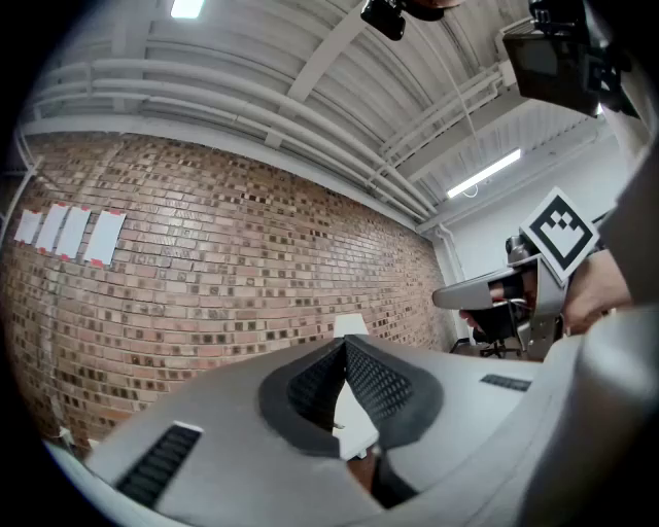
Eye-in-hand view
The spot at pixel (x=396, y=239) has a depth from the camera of 1.98 m.
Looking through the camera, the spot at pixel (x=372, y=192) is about 2.01 m away.
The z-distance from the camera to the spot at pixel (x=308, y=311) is 0.94 m.
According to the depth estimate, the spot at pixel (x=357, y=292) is 1.24 m from the camera.
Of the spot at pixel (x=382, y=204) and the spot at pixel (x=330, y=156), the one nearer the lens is the spot at pixel (x=330, y=156).
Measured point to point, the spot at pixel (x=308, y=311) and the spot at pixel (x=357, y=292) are 0.47 m apart.
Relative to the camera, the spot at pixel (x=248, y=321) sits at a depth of 0.71 m.
